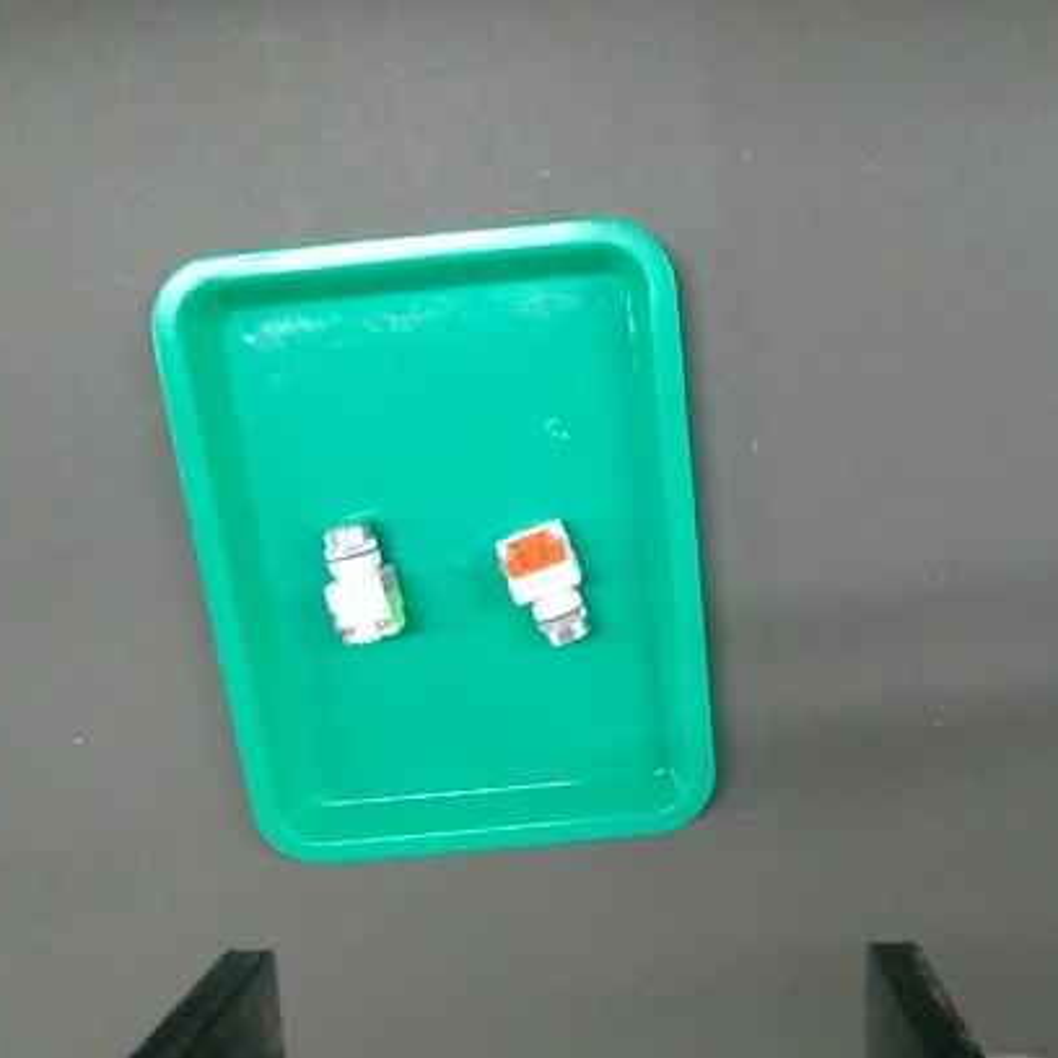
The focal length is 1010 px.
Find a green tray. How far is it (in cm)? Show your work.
Position in the image: (452, 390)
Edges: (407, 240), (468, 849)
Size in the image = √((468 - 407)² + (849 - 240)²) = 612 px
True size ≈ 33.0 cm
Depth = focal length × true size / size in the image = 1010 × 33.0 / 612 = 54.5 cm
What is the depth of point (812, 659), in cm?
58.0
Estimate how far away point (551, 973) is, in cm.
63.1
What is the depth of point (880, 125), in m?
0.506
